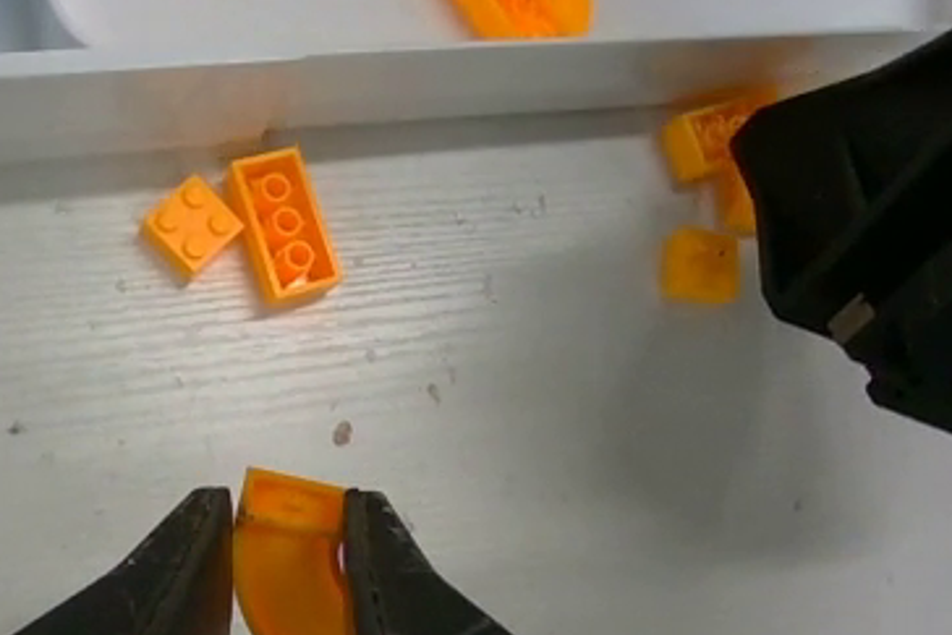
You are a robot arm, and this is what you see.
From this vantage point, how far off is the small orange brick @ x=189, y=228 (centimeters)? A rough figure will do.
=> Roughly 22 centimeters from the viewpoint.
In this picture, how far from the camera is the curved orange lego @ x=289, y=537 (centimeters)? A rough figure will do.
=> That's 15 centimeters.
Tell me if the small orange brick @ x=189, y=228 would slide into a 3 centimeters opening without touching the sides.
=> yes
